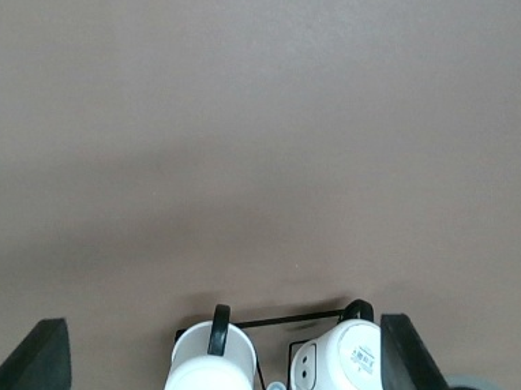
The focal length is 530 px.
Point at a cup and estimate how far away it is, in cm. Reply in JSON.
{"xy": [210, 379], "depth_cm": 51.0}
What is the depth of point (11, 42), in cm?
59.7
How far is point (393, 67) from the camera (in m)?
0.62
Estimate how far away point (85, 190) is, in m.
0.62
